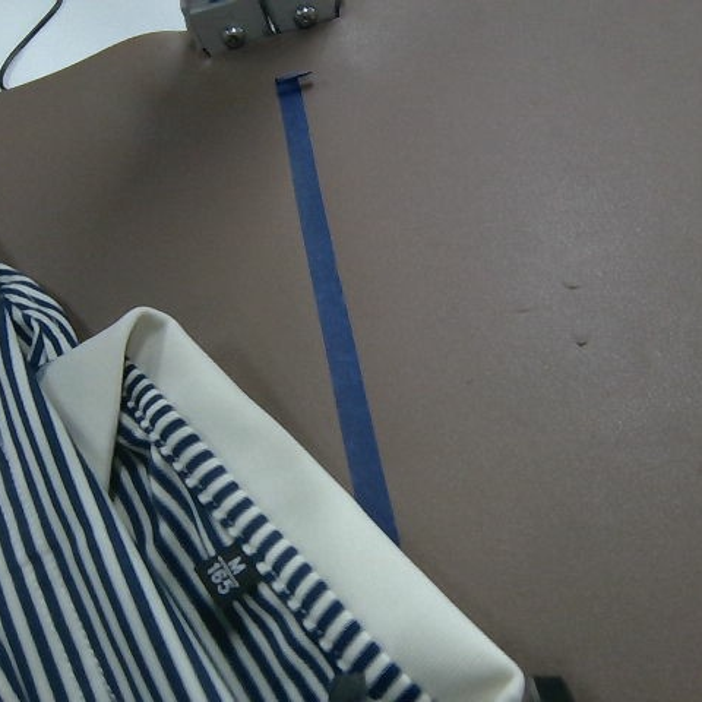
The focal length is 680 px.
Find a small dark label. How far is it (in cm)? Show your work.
Location: (228, 574)
Opposite edges: (208, 589), (250, 562)
Span in the image = √((250 - 208)² + (589 - 562)²) = 50 px
Physical span ≈ 1.3 cm
Depth = focal length × physical span / span in the image = 680 × 1.3 / 50 = 17.7 cm
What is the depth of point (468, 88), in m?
0.274
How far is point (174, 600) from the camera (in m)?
0.184
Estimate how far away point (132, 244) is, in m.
0.263
